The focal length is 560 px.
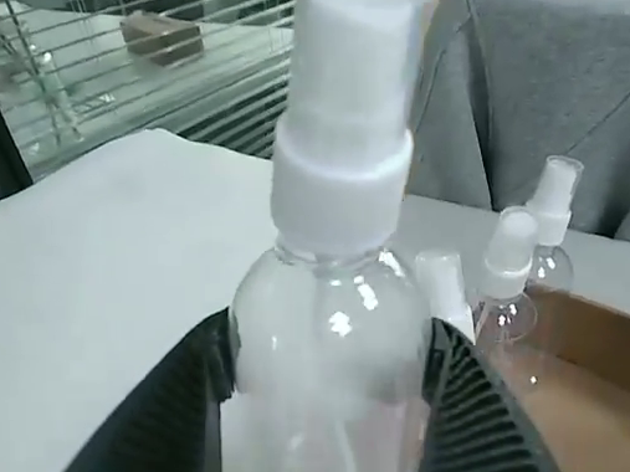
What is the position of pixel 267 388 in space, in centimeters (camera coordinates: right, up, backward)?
(-1.0, -3.3, -12.2)

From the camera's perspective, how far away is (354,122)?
9.3cm

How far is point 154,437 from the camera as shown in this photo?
93 millimetres

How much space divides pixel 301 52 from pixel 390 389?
71mm

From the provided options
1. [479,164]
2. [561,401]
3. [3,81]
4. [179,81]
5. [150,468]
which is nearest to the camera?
[150,468]

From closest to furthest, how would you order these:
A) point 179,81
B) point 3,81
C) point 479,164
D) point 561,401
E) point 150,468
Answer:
point 150,468 → point 561,401 → point 479,164 → point 3,81 → point 179,81

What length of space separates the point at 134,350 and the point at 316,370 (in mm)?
338

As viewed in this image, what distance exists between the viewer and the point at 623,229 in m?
0.430

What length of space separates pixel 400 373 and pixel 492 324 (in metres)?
0.168

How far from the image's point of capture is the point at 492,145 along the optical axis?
0.461m

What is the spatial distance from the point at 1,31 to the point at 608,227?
0.641m

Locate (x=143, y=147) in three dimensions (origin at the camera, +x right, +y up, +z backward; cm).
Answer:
(-22.3, 11.5, -74.4)

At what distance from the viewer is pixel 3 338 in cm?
45.1

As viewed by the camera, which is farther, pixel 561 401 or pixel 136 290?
pixel 136 290

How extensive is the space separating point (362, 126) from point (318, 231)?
0.021 m

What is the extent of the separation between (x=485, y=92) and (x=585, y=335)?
0.693 ft

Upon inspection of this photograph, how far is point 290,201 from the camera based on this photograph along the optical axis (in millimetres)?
103

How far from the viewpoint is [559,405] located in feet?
1.066

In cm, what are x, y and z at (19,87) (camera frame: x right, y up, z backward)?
(-33.4, 16.8, -65.7)

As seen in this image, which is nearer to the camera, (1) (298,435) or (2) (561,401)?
(1) (298,435)

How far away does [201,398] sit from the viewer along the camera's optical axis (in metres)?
0.105

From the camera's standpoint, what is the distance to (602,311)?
0.302m

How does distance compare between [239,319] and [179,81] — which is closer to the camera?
[239,319]
